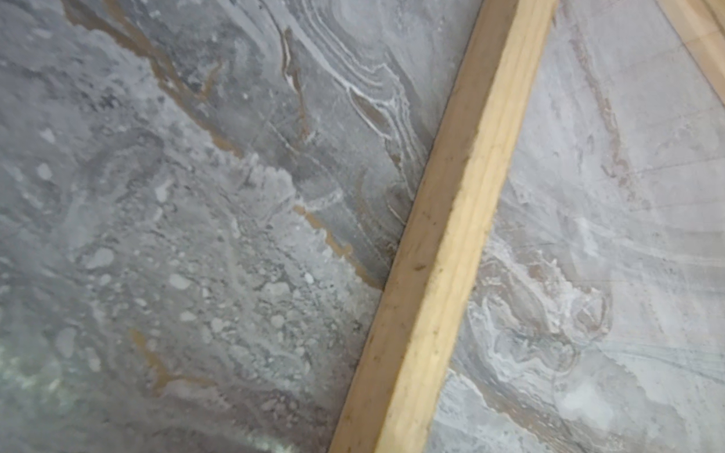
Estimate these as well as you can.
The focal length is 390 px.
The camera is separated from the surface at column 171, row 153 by 9.1 cm.
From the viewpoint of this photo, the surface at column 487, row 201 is 11.2 cm away.
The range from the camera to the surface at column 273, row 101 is 10.5 cm.
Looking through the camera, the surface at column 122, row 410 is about 7.9 cm away.
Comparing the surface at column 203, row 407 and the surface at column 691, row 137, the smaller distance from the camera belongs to the surface at column 203, row 407.
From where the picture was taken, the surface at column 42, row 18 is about 8.4 cm away.
